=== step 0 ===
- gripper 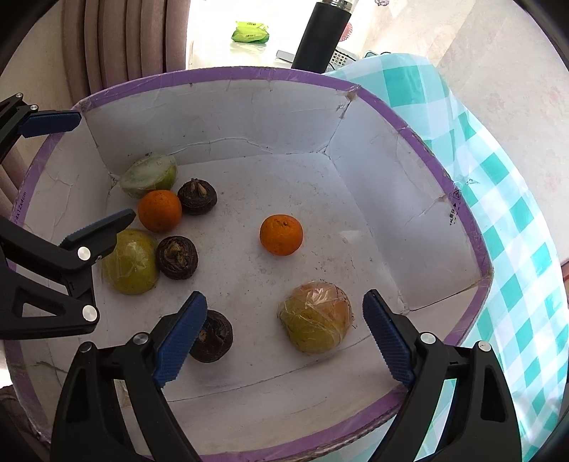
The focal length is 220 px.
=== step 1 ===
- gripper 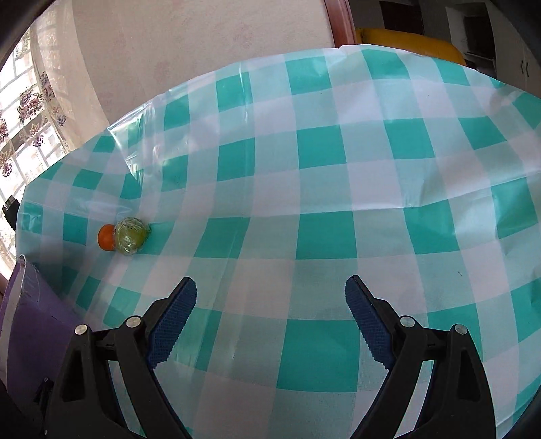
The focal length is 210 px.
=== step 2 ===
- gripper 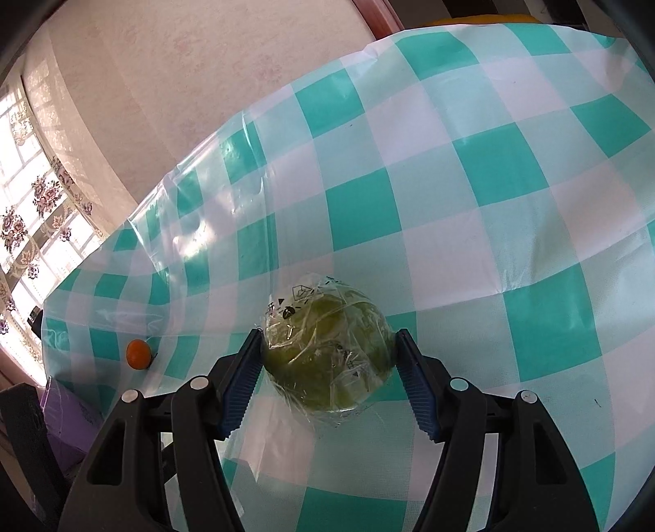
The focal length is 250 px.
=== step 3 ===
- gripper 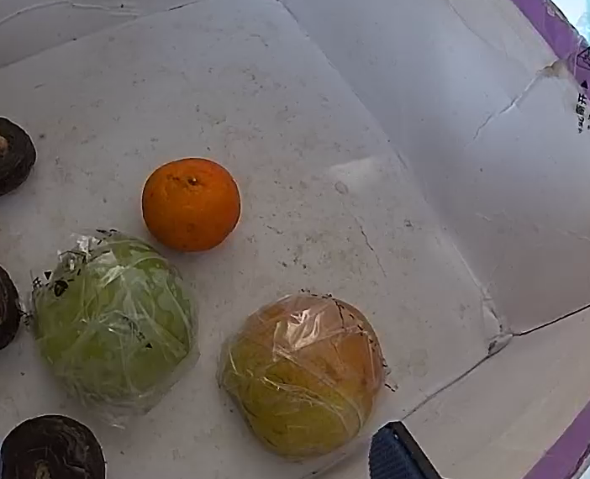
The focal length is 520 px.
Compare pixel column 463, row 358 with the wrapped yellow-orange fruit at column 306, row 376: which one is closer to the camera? the wrapped yellow-orange fruit at column 306, row 376
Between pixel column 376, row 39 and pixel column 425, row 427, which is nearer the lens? The closer one is pixel column 425, row 427.
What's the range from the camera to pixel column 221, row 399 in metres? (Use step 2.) Estimated at 0.067 m.
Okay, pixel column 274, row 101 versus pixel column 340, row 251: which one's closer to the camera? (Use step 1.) Pixel column 340, row 251 is closer.
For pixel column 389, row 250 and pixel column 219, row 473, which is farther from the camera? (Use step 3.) Pixel column 389, row 250 is the farther one.
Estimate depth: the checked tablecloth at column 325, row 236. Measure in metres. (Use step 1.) It's 0.198 m away.
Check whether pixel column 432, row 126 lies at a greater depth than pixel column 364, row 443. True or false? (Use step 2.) true
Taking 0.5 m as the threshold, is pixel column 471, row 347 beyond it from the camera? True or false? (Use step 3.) false
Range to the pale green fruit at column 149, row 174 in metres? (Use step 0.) I'd say 0.177 m.
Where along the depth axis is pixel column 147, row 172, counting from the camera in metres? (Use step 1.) It's roughly 0.328 m from the lens.
